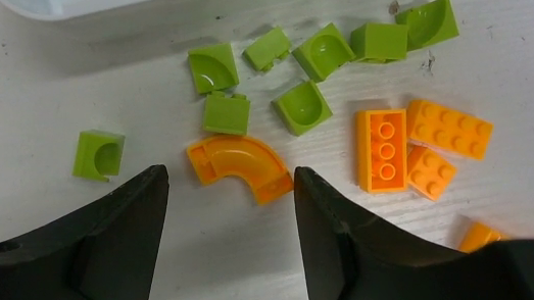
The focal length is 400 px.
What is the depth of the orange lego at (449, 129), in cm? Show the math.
Physical size ≈ 3.4 cm
Endpoints: (408, 116), (488, 141)
Size in the image = √((488 − 408)² + (141 − 116)²) = 84 px
Distance from the camera = focal length × physical size ÷ size in the image = 400 × 3.4 ÷ 84 = 16.2 cm
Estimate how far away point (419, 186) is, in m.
0.156
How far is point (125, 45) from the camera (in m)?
0.152
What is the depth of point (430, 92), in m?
0.164
